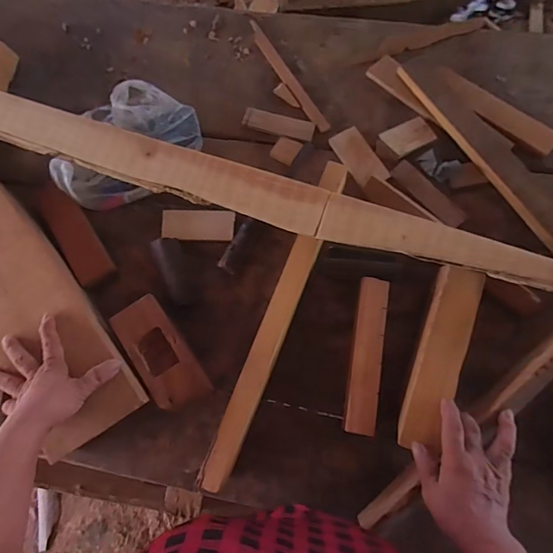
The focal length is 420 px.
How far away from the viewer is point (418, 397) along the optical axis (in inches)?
19.57

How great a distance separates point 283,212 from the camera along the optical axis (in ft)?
1.783

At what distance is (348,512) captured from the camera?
0.516 m

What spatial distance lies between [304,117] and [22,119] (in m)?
0.438

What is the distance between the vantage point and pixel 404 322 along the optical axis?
0.603 m

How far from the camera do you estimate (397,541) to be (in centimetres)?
50.4

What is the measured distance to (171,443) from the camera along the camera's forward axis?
0.556m

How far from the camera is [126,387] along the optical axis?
50.8cm

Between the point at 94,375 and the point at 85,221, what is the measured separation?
0.836ft

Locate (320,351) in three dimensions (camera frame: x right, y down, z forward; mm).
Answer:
(62, 104, 583)

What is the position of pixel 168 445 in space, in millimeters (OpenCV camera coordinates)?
(-144, 226, 557)

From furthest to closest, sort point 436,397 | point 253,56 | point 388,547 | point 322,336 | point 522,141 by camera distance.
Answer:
point 253,56
point 522,141
point 322,336
point 436,397
point 388,547

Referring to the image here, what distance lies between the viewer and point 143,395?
509mm

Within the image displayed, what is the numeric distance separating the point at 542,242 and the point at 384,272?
23.5cm

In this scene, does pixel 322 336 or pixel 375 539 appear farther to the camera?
pixel 322 336

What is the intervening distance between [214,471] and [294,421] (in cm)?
12.9

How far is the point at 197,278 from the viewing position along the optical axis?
23.37 inches

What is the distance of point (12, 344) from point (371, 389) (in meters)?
0.446

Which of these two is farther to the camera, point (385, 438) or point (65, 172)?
point (65, 172)

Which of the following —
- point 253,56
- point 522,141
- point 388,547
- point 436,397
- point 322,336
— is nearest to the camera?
point 388,547

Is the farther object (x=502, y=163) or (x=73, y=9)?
(x=73, y=9)

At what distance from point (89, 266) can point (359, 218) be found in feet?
1.302

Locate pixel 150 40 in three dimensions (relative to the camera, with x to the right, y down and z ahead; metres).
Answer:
(-0.232, -0.433, 0.765)
